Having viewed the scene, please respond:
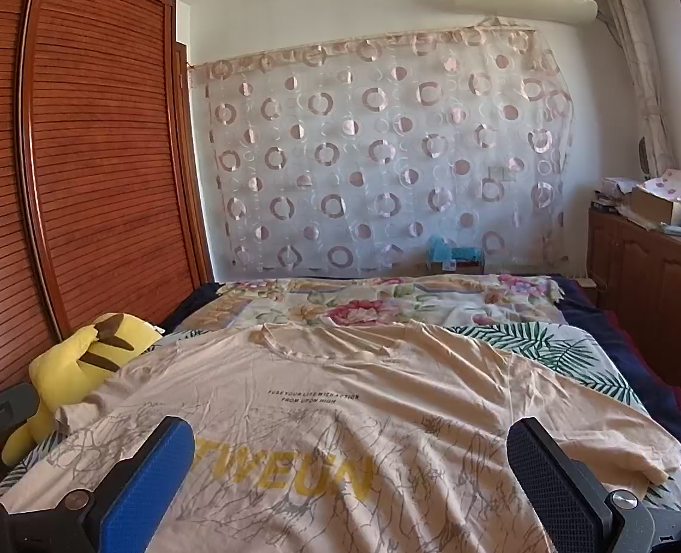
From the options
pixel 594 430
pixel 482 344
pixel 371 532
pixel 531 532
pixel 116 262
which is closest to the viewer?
pixel 531 532

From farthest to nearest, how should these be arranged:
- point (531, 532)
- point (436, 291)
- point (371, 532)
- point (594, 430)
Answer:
1. point (436, 291)
2. point (594, 430)
3. point (371, 532)
4. point (531, 532)

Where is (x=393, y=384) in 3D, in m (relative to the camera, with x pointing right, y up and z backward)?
(0.056, -0.114, -0.384)

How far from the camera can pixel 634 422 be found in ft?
0.803

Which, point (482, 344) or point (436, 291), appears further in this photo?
point (436, 291)

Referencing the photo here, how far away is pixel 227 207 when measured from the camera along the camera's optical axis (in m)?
2.254

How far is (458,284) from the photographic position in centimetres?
138.7

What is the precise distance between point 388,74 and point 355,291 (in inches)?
51.06

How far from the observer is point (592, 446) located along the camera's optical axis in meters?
0.226

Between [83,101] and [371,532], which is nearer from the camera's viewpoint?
[371,532]

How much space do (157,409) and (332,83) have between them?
2.016 metres

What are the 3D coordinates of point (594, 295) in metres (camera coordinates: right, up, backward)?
(1.451, -0.073, -1.795)

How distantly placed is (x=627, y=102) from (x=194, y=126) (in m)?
2.691

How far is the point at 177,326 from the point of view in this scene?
3.643 ft

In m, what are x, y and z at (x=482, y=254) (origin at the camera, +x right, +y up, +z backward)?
(0.817, 0.138, -2.053)

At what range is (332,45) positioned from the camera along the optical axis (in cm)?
187.8

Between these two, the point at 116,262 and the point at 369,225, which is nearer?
the point at 116,262

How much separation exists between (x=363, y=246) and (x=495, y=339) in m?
1.760

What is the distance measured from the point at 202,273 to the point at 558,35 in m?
2.302

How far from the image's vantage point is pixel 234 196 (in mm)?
2229

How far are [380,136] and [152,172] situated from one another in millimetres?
1275

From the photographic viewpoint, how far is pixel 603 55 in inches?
60.39

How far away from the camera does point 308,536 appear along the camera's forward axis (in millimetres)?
208
